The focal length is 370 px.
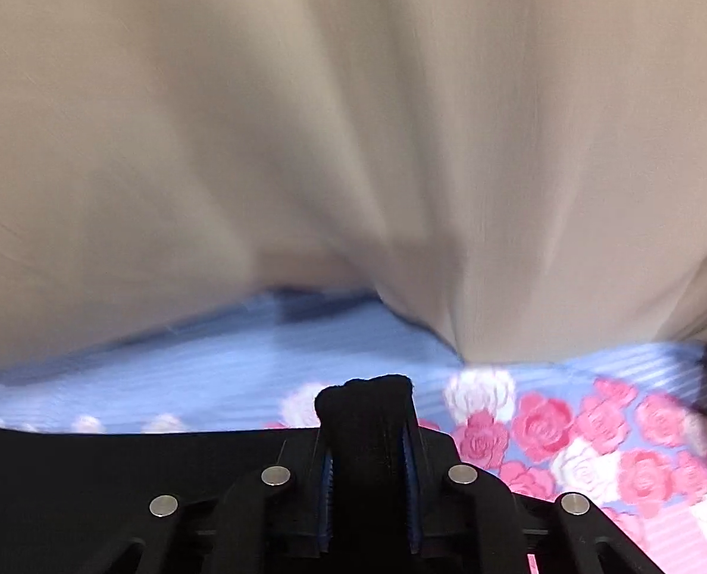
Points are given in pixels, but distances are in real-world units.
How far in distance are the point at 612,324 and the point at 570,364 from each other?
3.5 cm

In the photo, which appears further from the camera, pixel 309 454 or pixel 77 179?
pixel 77 179

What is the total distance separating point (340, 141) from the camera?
0.127 metres

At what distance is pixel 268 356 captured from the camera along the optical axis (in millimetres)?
228

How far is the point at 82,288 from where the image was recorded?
203 mm

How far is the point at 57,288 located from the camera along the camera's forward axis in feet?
0.654

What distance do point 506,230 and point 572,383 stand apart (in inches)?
4.08

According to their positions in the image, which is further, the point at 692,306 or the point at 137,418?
the point at 137,418

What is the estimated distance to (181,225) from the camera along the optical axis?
17.8 centimetres

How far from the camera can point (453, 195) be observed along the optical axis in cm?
13.2

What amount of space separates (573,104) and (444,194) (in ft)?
0.197

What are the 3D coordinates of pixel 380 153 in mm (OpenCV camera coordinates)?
(9, -48, 126)

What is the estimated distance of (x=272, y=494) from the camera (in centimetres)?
7.1

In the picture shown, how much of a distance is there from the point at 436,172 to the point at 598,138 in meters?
0.064

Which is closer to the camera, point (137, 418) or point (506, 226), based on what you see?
point (506, 226)

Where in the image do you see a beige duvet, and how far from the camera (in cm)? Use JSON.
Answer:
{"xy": [340, 121], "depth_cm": 12.0}

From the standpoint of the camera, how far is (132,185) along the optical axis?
0.155 m

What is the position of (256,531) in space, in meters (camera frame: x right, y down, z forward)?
(-0.020, 0.047, 0.059)

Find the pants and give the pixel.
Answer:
(71, 479)
